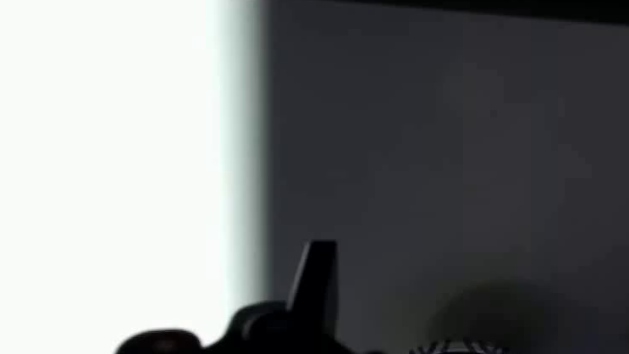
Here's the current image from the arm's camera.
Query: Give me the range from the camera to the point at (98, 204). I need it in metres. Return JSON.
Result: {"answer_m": 0.55}
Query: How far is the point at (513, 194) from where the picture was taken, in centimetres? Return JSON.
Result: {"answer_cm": 45}
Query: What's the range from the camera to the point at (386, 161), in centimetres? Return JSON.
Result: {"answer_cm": 47}
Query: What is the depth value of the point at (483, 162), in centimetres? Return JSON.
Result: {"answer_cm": 45}
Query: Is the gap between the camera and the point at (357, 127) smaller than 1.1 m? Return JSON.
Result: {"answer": true}
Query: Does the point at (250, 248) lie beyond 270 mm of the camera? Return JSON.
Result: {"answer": true}
